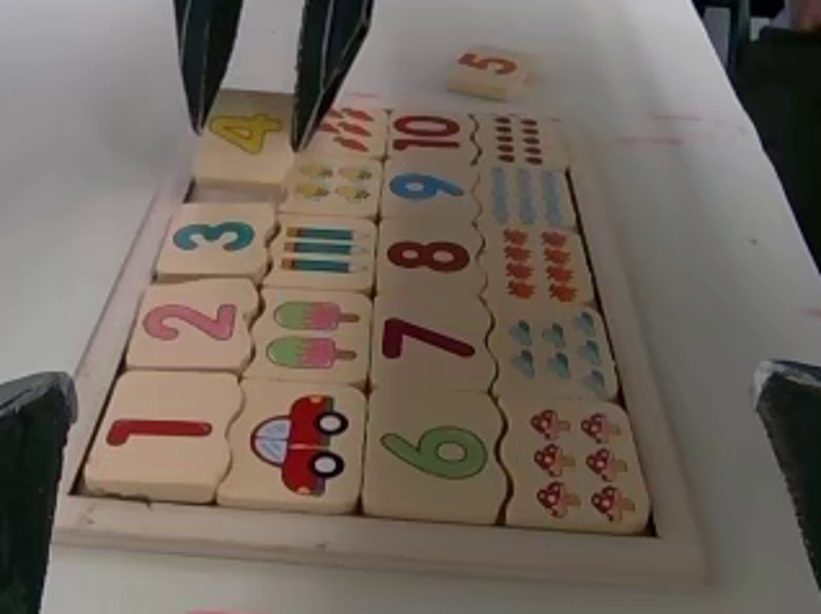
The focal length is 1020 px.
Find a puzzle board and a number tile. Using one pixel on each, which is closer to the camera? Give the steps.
Puzzle board: pixel (365, 354), depth ≈ 23.4 cm
Number tile: pixel (298, 437), depth ≈ 21.1 cm
Comparison: 21.1 < 23.4
Closer to the camera: number tile
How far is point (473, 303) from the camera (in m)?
0.252
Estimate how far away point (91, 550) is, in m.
0.189
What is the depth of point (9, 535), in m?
0.084
